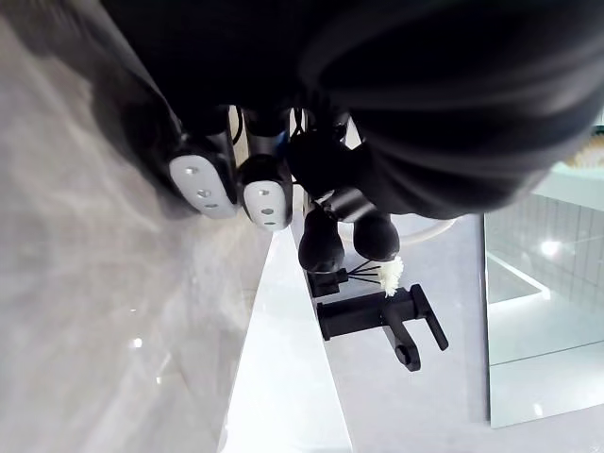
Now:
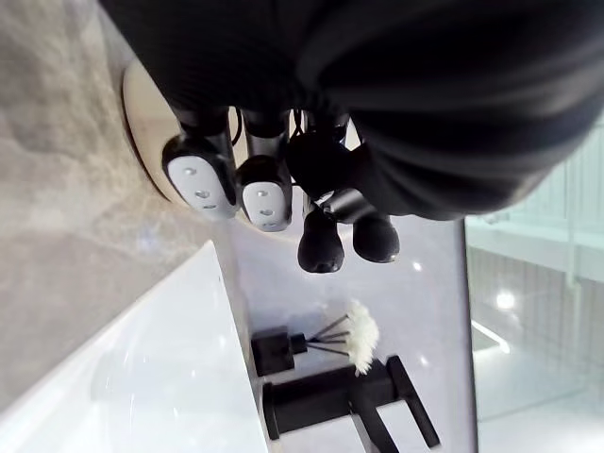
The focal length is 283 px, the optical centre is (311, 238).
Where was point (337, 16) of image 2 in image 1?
on the gripper
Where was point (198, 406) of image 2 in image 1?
[280, 304]
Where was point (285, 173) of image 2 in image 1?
on the gripper
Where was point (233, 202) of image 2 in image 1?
on the gripper
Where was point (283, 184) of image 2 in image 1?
on the gripper
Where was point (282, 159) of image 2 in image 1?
on the gripper
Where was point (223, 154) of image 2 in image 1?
on the gripper
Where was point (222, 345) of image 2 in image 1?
[293, 268]
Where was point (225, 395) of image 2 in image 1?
[296, 300]
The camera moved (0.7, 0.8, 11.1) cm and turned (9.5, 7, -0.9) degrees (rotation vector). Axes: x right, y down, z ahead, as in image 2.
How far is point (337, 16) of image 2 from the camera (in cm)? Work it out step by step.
Match in image 1: it moves with the camera, so can't triangulate
Depth ≈ 5.0 cm
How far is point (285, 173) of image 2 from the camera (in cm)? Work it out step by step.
Match in image 1: it moves with the camera, so can't triangulate
Depth ≈ 9.3 cm
